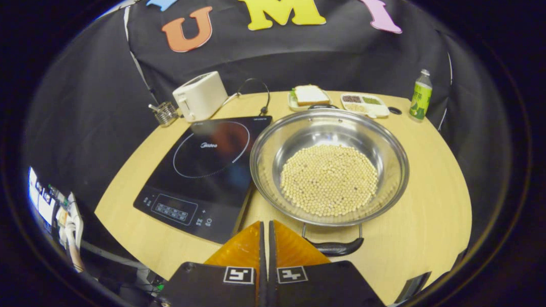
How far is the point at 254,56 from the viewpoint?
0.645m

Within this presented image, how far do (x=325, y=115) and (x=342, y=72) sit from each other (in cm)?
47.8

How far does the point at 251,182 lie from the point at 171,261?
23.9 centimetres

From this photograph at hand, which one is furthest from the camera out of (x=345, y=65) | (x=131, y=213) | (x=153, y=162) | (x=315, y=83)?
(x=315, y=83)

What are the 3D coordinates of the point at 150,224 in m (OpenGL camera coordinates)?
(-0.272, -0.179, -0.255)

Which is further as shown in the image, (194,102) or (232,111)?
(232,111)

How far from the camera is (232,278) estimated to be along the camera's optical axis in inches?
2.15

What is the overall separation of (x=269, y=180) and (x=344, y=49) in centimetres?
71.9

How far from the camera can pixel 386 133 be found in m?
0.276

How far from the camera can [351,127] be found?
1.102 ft

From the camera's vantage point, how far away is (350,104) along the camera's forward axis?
0.483 meters

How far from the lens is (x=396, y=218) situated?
0.202 m

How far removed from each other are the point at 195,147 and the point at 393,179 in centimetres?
42.9

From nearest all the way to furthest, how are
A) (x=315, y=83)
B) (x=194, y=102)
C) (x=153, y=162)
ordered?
(x=153, y=162), (x=194, y=102), (x=315, y=83)

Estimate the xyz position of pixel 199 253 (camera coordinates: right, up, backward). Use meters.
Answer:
(-0.127, -0.198, -0.213)

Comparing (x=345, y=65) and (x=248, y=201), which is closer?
(x=248, y=201)

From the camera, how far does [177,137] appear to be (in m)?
0.508

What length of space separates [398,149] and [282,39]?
2.250 feet

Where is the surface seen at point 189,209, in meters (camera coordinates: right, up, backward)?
(-0.140, -0.108, -0.235)

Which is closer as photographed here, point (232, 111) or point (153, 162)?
point (153, 162)

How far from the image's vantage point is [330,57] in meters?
0.585

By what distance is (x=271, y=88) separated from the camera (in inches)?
30.08

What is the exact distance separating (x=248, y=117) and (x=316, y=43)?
0.533 metres
